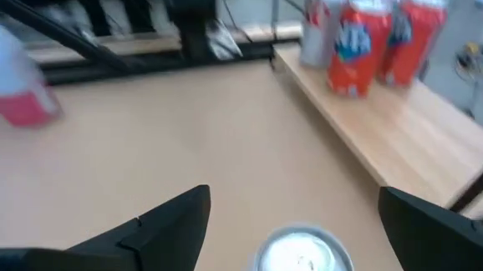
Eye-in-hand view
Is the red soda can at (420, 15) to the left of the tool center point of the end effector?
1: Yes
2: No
2
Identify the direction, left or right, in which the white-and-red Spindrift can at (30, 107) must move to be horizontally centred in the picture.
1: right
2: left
1
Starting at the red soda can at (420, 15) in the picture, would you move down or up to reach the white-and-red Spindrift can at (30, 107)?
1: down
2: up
1
